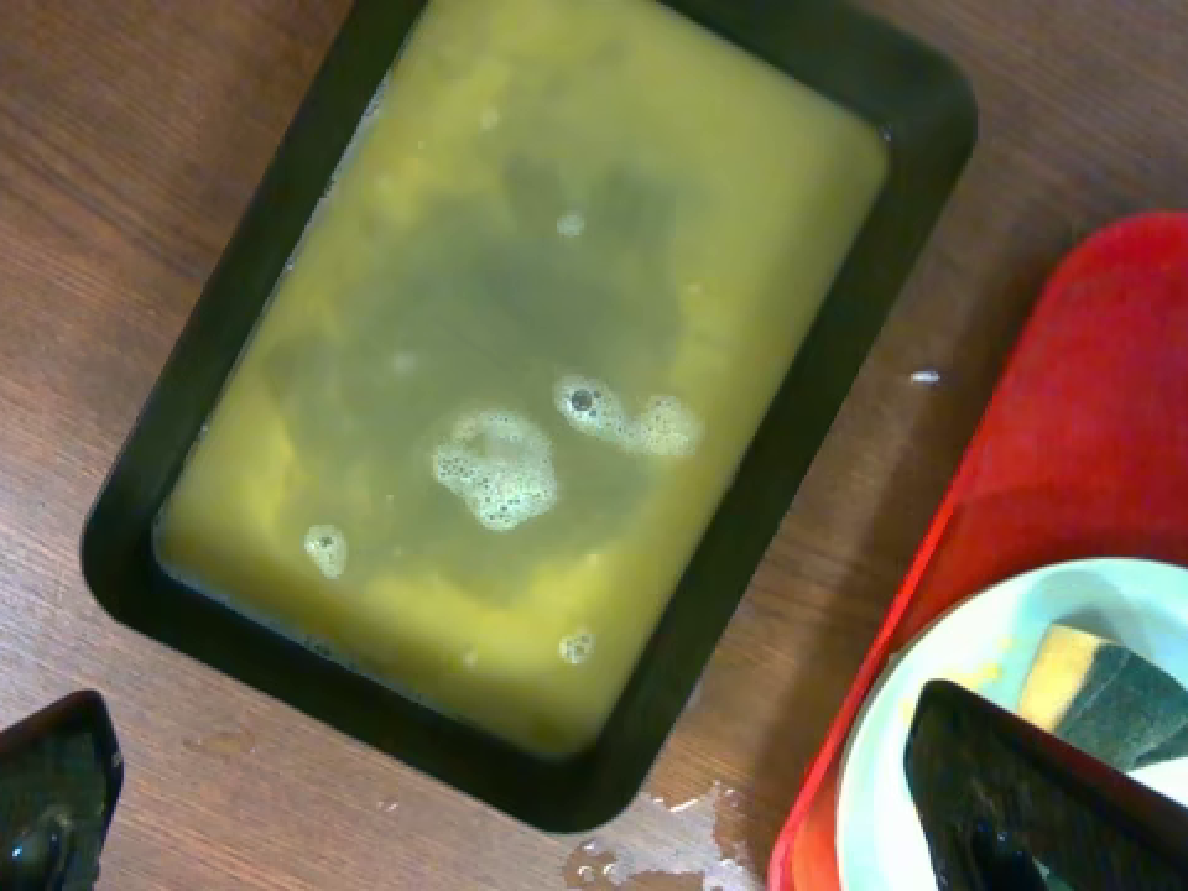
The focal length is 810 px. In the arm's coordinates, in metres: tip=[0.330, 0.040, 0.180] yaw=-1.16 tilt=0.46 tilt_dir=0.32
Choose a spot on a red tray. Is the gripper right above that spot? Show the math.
Red tray: at (1015, 471)
Going straight down, the gripper lands at: (493, 542)
Error right in the picture ≈ 0.192 m
Error up in the picture ≈ 0.027 m
Picture right, in the arm's axes = (cos(yaw), sin(yaw)) = (cos(-1.16), sin(-1.16)) = (0.399, -0.917)
Picture up, in the arm's axes = (-sin(yaw), cos(yaw)) = (0.917, 0.399)
Move = error right · picture right + error up · picture up = 0.192 · (0.399, -0.917) + 0.027 · (0.917, 0.399) = (0.101, -0.165) m
Target = tip + move = (0.330, 0.040) + (0.101, -0.165) = (0.431, -0.125) m
Distance to move = √(0.101² + (-0.165)²) = 0.193 m
Lined up (within 0.02 m)? 0.193 ≥ 0.02, so no
